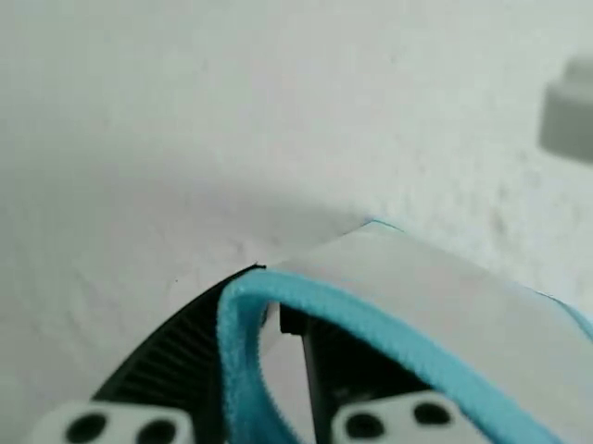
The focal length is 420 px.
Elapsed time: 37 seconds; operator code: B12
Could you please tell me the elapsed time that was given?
The elapsed time given is 37 seconds.
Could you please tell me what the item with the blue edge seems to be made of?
It seems to be made of fabric, with a soft, slightly fuzzy blue edge.
Tell me: the white table @ (233, 111) or the surface at (398, 378), which is nearer the camera?
surface at (398, 378)
If I'm looking through this camera, how far away is the surface at (214, 178)? [inches]
9.8
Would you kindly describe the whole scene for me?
This is a close, somewhat blurry view of a pale, whitish surface. A light-coloured item with a bright blue border comes in from the lower right, with dark gripper parts around it at the bottom. Part of a pale, blocky object is also visible at the right edge.
From where this photo was taken, how far away is the surface at (190, 161)? [inches]
9.7
Tell me the distance between the camera and the surface at (241, 101). [inches]
9.7
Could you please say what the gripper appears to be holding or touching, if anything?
The gripper appears to be at the blue-edged, fabric-like item, though it isn't clear whether it has a firm grip on it.
